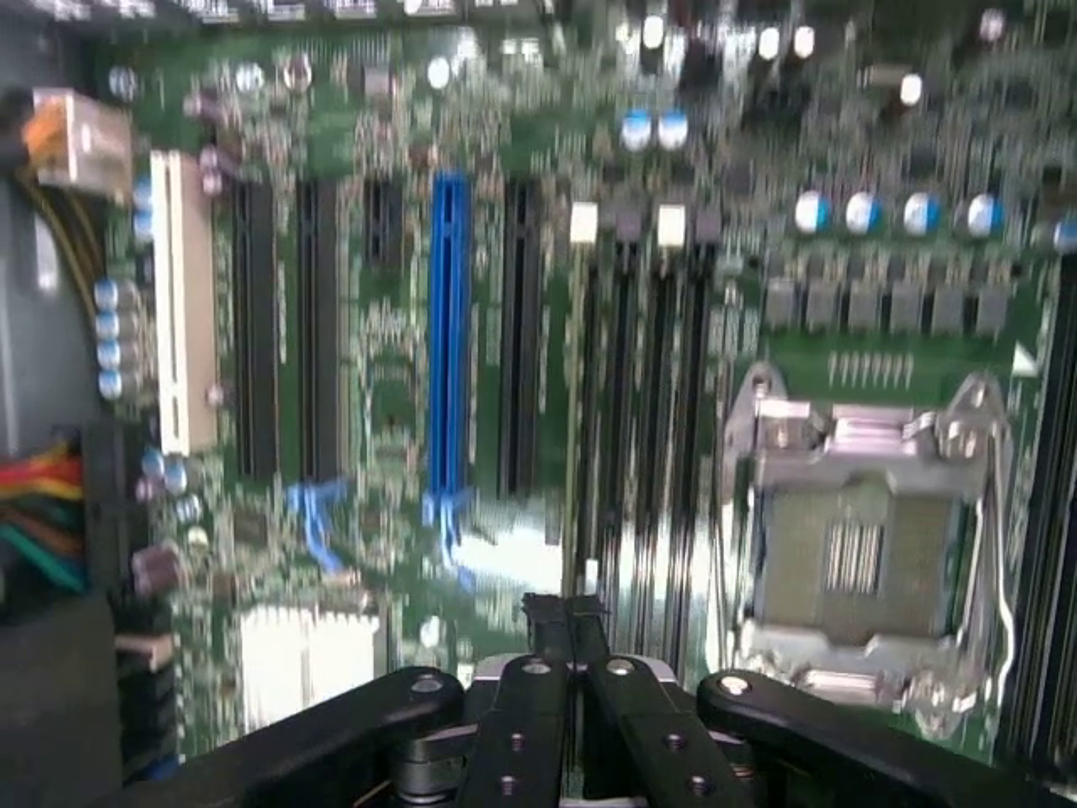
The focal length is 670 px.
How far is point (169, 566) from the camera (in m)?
0.218
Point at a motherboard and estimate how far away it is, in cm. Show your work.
Pixel: (652, 310)
Endpoints: (101, 375), (1045, 379)
Size in pixels = √((1045 - 101)² + (379 - 375)²) = 944 px
Physical size ≈ 27.4 cm
Distance = focal length · physical size / size in pixels = 670 · 27.4 / 944 = 19.4 cm
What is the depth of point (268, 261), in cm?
20.0
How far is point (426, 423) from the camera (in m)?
0.201
